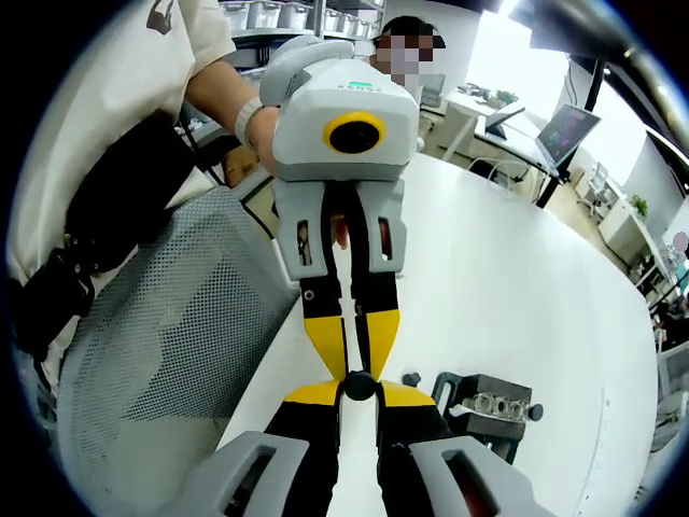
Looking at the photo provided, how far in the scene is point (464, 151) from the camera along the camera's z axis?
2045 millimetres

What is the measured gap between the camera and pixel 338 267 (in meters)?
0.299

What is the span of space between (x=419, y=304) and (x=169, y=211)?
0.294m

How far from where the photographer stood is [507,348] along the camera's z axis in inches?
9.59

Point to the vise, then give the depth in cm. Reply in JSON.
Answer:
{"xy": [474, 396], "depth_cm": 17.6}

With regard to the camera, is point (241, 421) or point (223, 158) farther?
point (223, 158)

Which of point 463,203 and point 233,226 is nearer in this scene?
point 233,226

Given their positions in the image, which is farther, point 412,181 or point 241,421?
point 412,181

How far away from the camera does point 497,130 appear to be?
459 mm

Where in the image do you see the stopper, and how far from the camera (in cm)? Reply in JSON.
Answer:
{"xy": [360, 386], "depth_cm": 11.6}

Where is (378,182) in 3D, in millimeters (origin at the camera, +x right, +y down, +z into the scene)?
(15, -57, 138)

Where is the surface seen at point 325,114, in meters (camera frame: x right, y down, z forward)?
(-0.012, -0.064, 0.077)

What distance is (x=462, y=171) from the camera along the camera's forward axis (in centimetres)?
49.8

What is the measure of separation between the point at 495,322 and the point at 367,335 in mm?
234

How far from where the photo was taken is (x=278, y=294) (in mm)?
266

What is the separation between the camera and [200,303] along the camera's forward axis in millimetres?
191

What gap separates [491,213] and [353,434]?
45.9 cm

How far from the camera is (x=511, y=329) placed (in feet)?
0.853
